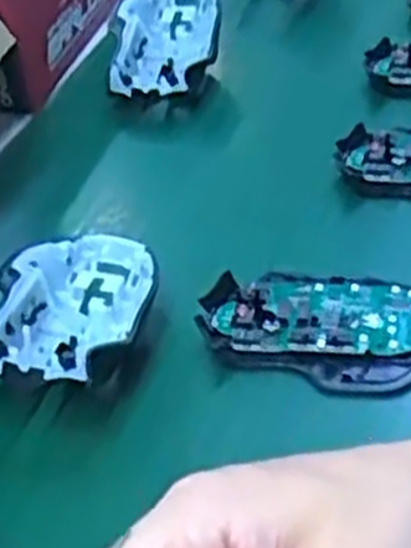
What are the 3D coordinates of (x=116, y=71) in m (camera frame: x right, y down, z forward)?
(-0.058, -0.132, 0.620)

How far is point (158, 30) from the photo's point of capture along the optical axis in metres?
0.663

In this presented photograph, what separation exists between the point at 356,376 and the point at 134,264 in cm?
12.6

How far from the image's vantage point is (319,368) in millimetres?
430

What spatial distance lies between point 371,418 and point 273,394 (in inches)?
1.79

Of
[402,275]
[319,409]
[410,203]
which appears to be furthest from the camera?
[410,203]

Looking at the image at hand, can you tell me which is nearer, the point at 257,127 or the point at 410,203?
the point at 410,203

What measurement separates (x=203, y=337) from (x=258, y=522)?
0.686ft

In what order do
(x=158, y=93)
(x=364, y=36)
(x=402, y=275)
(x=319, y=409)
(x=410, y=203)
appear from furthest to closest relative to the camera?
(x=364, y=36), (x=158, y=93), (x=410, y=203), (x=402, y=275), (x=319, y=409)

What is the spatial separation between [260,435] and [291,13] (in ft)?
1.288

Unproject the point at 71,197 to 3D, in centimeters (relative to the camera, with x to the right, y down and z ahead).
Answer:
(-8.7, -4.9, 61.1)

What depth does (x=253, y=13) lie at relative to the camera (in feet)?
2.280

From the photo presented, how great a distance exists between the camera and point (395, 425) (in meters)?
0.411

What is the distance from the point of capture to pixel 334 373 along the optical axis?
0.427m

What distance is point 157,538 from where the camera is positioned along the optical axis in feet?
0.789

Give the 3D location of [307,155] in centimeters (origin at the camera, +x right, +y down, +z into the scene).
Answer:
(6.8, -7.9, 63.8)

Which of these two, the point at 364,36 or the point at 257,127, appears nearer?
the point at 257,127

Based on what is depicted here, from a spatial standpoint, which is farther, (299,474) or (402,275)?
(402,275)

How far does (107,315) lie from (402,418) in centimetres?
14.9

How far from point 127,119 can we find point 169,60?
67 mm

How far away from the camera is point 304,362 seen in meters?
0.433

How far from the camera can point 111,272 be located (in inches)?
18.72

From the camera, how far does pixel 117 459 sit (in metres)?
0.429
